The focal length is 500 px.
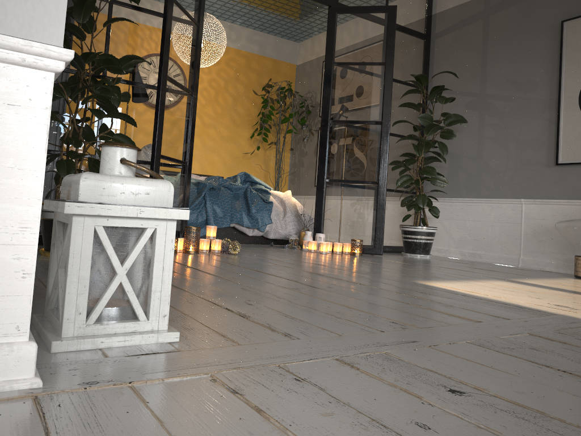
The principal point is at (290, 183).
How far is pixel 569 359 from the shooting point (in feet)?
4.32

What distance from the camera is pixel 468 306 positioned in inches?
81.1

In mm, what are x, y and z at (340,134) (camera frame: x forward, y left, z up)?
(4682, -468, 455)

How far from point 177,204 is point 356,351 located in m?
2.75

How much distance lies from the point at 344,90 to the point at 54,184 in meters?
2.62

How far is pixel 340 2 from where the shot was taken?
486 centimetres

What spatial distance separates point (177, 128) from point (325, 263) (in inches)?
57.7

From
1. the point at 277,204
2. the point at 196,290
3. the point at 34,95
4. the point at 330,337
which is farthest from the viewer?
the point at 277,204

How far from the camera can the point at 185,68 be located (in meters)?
3.79

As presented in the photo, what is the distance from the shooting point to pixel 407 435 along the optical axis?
78 centimetres

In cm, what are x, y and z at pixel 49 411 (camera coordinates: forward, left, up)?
(78, 37, -35)

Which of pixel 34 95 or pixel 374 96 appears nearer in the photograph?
pixel 34 95

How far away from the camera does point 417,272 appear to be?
3.29 meters

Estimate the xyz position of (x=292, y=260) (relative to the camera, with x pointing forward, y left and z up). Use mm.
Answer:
(3572, -14, -545)

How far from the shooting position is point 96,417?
0.77m

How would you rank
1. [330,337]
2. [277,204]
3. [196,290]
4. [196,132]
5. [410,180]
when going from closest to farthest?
[330,337] → [196,290] → [410,180] → [277,204] → [196,132]

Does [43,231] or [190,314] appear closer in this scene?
[190,314]

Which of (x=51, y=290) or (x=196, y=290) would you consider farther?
(x=196, y=290)

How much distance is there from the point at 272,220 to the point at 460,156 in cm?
201

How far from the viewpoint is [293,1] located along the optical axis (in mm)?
6307

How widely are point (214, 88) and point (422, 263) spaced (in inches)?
162

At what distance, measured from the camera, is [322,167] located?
4.68 meters

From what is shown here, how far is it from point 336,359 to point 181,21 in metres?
3.10
